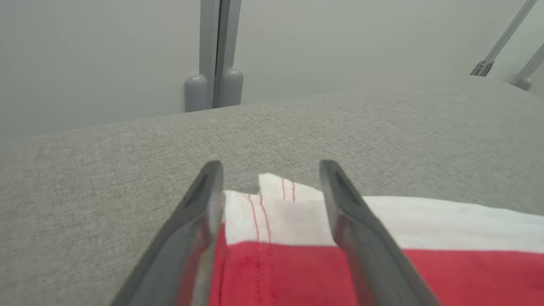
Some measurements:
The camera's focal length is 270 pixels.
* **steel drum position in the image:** not visible
* **metal post visible:** yes
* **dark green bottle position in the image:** dark green bottle not found
